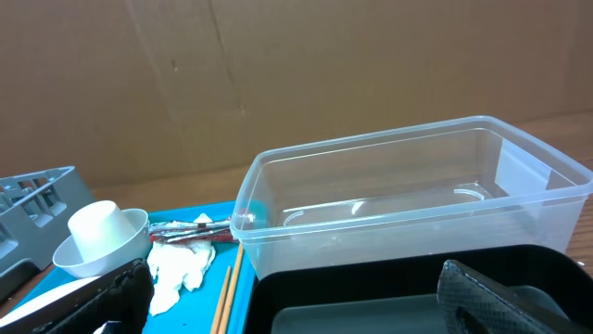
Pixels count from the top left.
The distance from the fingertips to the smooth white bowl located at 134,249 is 36.7 cm.
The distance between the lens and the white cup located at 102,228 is 37.5 cm.
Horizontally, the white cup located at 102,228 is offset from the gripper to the left.
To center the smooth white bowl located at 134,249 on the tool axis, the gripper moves 20.9 cm left and 18.9 cm down.
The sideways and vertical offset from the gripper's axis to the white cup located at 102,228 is 24.2 cm left and 15.6 cm down.
